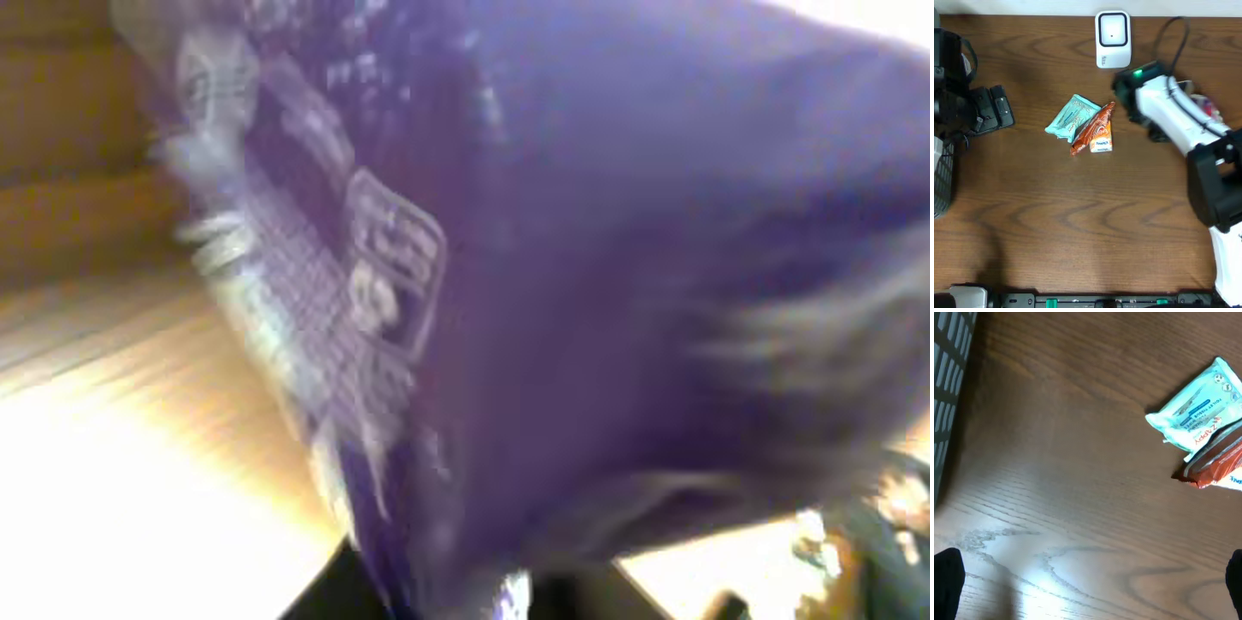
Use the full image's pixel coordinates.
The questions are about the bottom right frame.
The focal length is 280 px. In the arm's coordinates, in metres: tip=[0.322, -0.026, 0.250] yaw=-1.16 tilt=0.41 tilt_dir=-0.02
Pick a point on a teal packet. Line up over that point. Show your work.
Teal packet: at (1203, 402)
Where the gripper would land: (1056, 475)
Error right in the image: about 0.177 m
Error up in the image: about 0.092 m
Image right, in the arm's axes = (cos(yaw), sin(yaw)) = (cos(-1.16), sin(-1.16)) = (0.399, -0.917)
Image up, in the arm's axes = (-sin(yaw), cos(yaw)) = (0.917, 0.399)
Move = error right * image right + error up * image up = 0.177 * (0.399, -0.917) + 0.092 * (0.917, 0.399) = (0.155, -0.126) m
Goal = tip + move = (0.322, -0.026) + (0.155, -0.126) = (0.477, -0.152) m
Length of the move = sqrt(0.155^2 + (-0.126)^2) = 0.200 m
Lined up already (within 0.02 m)? 0.200 >= 0.02, so no
